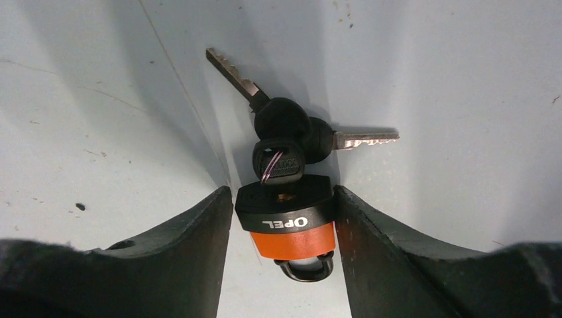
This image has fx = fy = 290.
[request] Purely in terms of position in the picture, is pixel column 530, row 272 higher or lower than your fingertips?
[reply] Lower.
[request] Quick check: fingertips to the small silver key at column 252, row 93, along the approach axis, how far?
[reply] 1.5 centimeters.
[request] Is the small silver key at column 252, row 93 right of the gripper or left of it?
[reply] Left.
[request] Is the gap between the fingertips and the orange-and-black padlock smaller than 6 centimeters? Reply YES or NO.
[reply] YES.
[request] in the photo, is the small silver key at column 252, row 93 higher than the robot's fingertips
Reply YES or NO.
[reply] YES.
